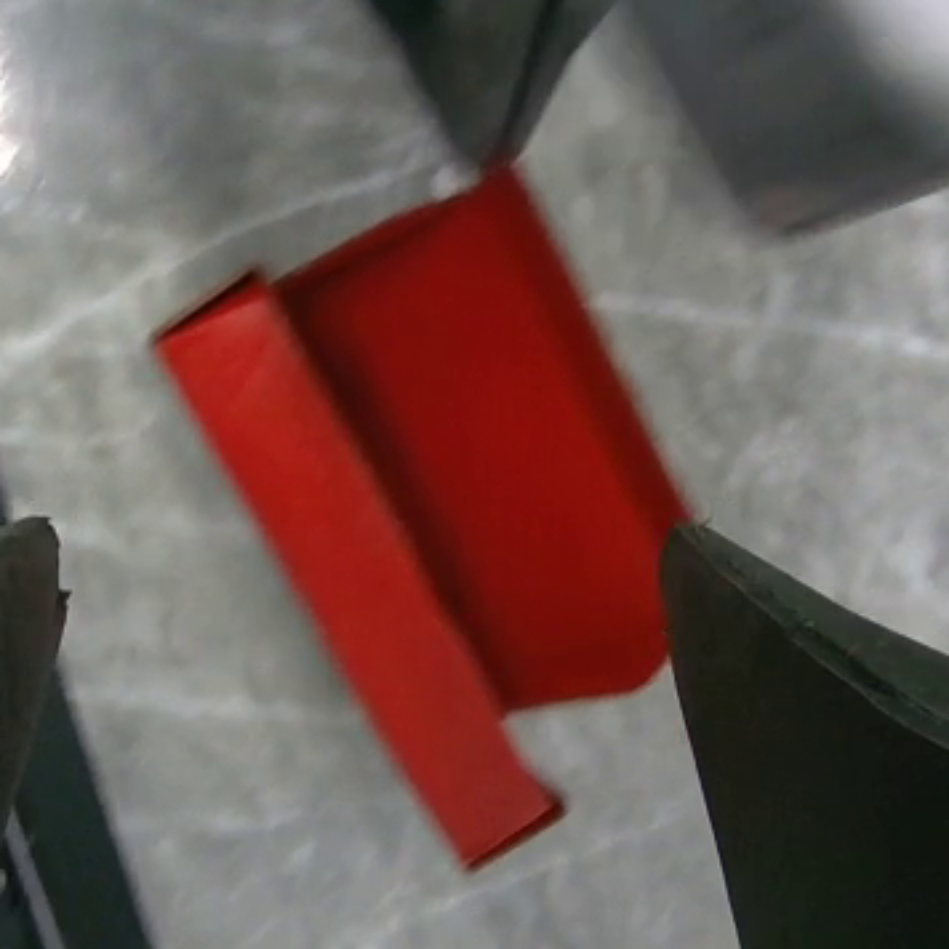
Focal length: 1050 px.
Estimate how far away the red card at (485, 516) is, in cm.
25.9
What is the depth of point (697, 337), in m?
0.292
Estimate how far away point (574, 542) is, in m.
0.263
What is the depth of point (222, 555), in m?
0.287
